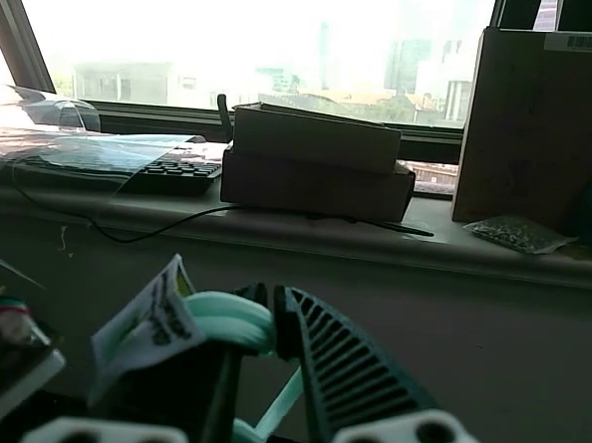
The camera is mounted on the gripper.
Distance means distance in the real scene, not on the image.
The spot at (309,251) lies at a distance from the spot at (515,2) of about 472 millimetres.
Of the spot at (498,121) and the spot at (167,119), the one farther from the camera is the spot at (167,119).
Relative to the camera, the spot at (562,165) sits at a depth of 442 millimetres.
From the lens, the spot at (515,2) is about 613 millimetres away.
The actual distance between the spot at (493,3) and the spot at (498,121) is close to 365 millimetres.
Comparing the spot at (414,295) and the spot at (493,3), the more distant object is the spot at (493,3).
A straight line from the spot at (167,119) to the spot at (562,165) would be 634 millimetres long.
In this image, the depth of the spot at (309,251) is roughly 435 millimetres.
